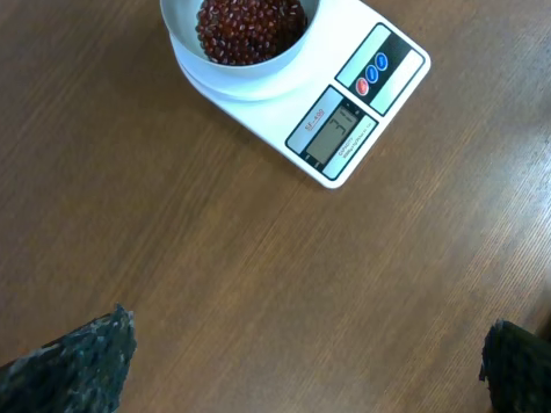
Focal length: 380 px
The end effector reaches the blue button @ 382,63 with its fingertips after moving 2 inches right, 1 inch up and 11 inches forward.
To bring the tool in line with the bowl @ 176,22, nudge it left.
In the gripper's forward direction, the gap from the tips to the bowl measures 10 inches.
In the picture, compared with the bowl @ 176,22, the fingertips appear lower.
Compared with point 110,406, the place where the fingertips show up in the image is higher.
